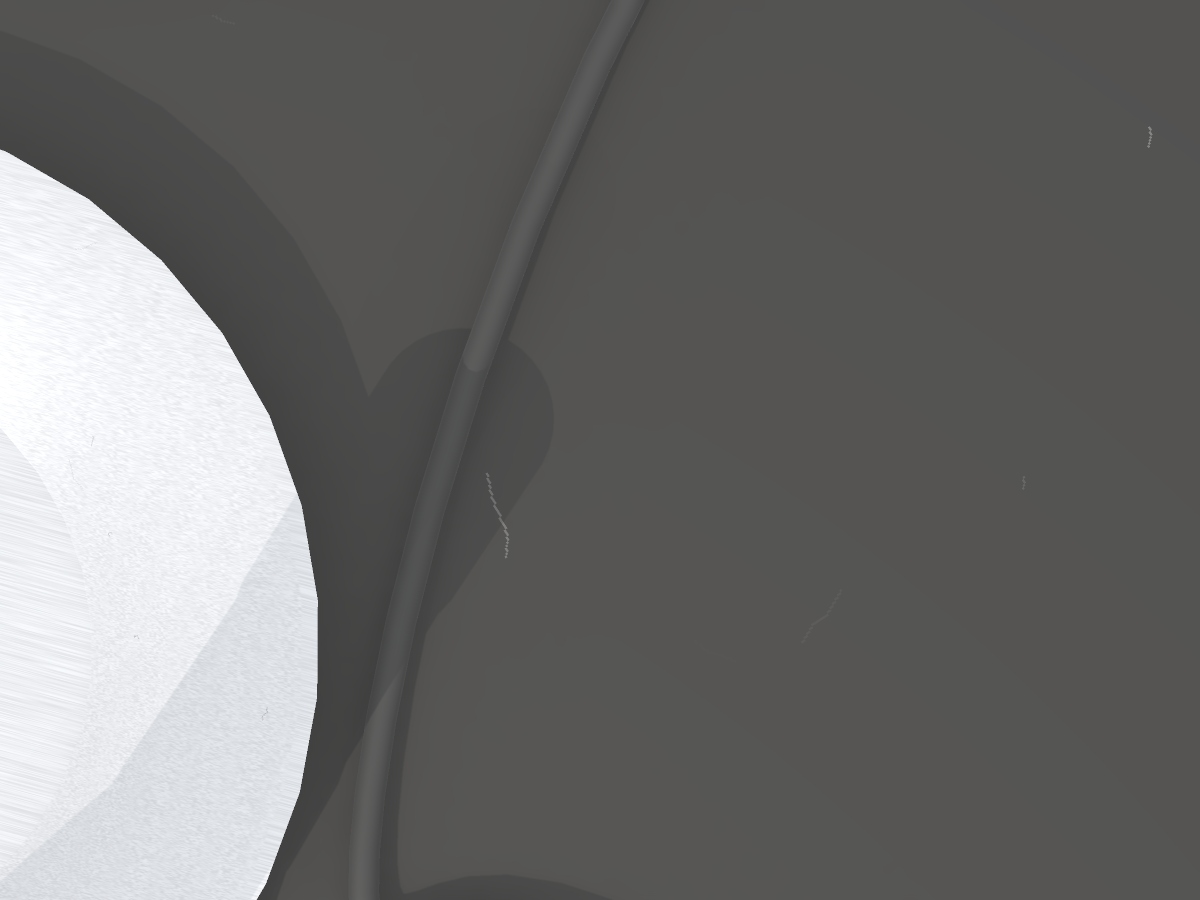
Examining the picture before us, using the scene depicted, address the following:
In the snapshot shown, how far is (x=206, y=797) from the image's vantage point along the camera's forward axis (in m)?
0.805

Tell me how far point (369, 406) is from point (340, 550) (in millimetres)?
30

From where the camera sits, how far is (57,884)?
0.809 m

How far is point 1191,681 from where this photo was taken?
0.820 metres

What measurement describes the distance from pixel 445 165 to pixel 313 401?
0.056 meters

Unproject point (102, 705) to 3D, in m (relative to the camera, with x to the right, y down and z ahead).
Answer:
(-0.102, 0.052, 0.815)

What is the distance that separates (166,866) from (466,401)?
0.113m

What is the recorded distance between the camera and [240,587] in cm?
80.8

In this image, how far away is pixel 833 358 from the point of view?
0.826 m

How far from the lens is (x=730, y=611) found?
82.2 centimetres

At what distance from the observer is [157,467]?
81.3 cm

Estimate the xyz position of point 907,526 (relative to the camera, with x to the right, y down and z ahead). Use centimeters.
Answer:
(6.4, 1.6, 82.3)

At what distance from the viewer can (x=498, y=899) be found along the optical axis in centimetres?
81.7

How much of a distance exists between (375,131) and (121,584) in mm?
108

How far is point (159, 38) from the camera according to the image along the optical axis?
2.729ft

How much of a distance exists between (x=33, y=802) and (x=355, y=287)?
0.125 m

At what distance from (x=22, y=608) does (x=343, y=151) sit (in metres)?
0.116

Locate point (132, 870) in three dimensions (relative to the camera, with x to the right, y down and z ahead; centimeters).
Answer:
(-9.5, 8.5, 80.6)
